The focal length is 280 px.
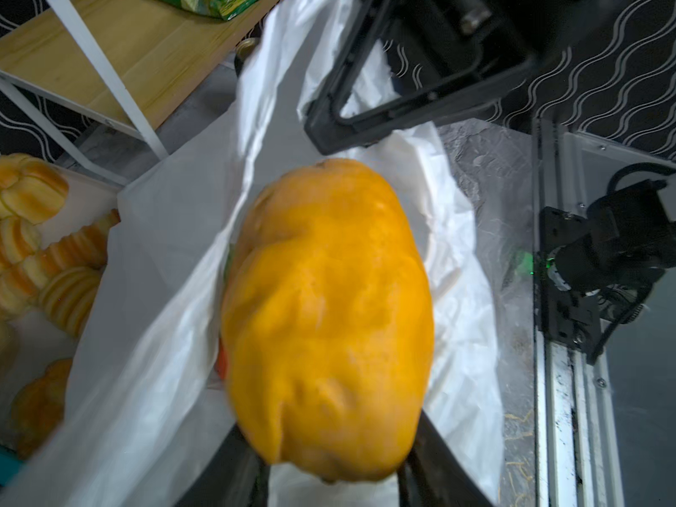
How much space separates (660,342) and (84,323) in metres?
0.69

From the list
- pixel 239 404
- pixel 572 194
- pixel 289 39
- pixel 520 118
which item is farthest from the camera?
pixel 520 118

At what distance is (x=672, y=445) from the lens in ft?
1.12

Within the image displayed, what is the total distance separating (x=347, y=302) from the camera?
0.07 metres

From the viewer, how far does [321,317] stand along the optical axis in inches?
2.52

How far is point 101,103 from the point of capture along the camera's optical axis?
0.26 m

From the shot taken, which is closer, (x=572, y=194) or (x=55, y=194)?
(x=55, y=194)

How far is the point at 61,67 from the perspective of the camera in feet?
0.88

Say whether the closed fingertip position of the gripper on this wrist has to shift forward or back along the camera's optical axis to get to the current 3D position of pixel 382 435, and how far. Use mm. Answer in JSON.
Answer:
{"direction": "back", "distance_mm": 36}

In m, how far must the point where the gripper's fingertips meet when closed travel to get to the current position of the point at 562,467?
0.38

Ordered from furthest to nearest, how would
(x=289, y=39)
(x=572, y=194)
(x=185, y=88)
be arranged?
1. (x=572, y=194)
2. (x=185, y=88)
3. (x=289, y=39)

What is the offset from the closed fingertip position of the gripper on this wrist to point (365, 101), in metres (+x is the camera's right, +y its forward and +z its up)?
(0.013, 0.015, 0.104)

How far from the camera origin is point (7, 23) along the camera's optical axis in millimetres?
339

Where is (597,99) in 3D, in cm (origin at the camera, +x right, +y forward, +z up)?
(45.2, 48.2, 25.0)

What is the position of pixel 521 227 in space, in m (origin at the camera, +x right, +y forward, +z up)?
(0.286, 0.441, 0.040)

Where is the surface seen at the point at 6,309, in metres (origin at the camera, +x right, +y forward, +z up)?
(-0.364, 0.312, -0.058)

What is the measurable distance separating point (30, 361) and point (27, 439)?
3.69 inches

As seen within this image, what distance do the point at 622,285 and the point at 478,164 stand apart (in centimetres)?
25.0

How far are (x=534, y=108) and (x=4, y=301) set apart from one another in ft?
2.73

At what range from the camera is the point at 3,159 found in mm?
351

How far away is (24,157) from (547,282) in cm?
71.5

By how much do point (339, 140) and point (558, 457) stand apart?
1.349 ft

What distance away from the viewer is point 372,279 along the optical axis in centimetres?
6.8

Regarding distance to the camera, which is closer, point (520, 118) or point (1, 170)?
point (1, 170)

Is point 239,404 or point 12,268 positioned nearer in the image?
point 239,404

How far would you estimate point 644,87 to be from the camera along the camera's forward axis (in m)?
0.45

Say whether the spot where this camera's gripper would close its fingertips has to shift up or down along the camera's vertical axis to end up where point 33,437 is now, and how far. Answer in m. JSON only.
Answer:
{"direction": "down", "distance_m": 0.104}
